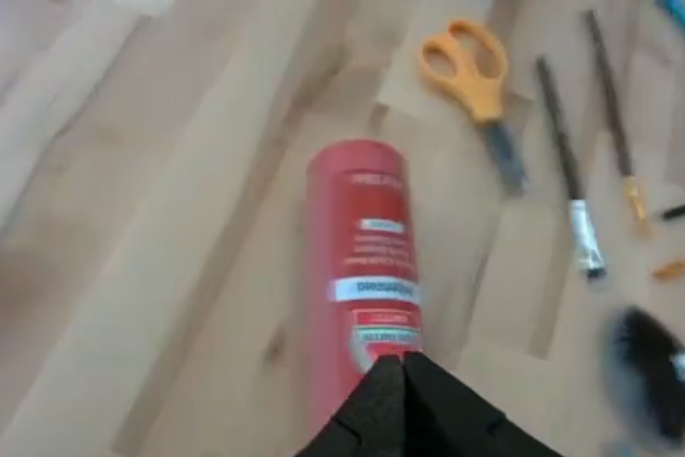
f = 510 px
> If the orange scissors and the red bottle at pixel <364, 290> were slid sideways until both sat on one line of sight from the camera, which would be hidden behind the other, the red bottle at pixel <364, 290> or the orange scissors?
The orange scissors.
> To slide the orange scissors toward the red bottle at pixel <364, 290>, which way should I push it, left or right, from the camera's view?
Left.
> Sweeping the orange scissors farther from the red bottle at pixel <364, 290>: fingers go on which side of the orange scissors, left or right, in the camera view?
Left.
